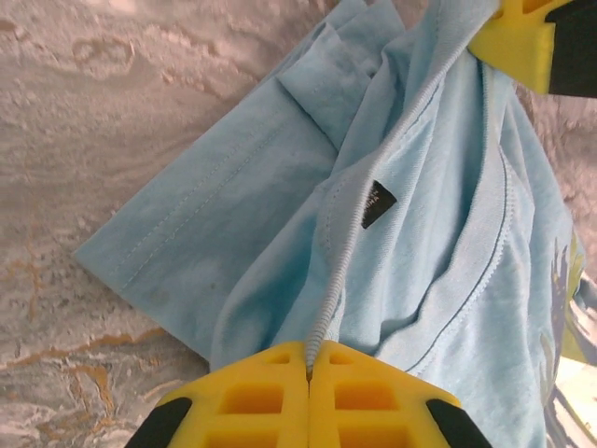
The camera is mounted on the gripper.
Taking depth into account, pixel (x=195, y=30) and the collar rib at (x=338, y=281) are 132 millimetres apart.
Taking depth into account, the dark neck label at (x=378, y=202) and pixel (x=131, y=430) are 123 millimetres apart.
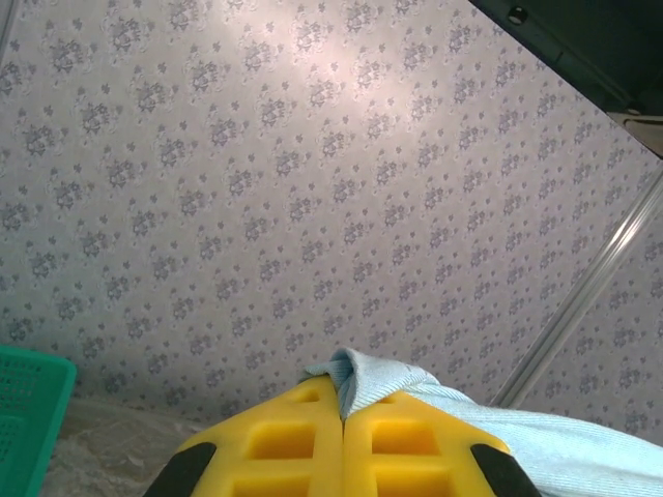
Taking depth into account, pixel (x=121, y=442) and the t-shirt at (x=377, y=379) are 793 millimetres apart.
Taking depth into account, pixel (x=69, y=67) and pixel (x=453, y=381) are 986 millimetres apart.
